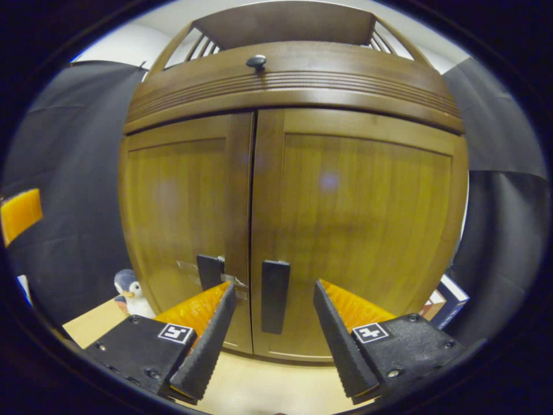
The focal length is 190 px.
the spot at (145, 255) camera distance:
27.9 centimetres
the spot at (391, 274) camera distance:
18.6 centimetres
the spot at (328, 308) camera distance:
10.3 centimetres
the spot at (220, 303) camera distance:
11.1 centimetres
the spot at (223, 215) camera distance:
22.5 centimetres
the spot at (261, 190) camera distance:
20.4 centimetres
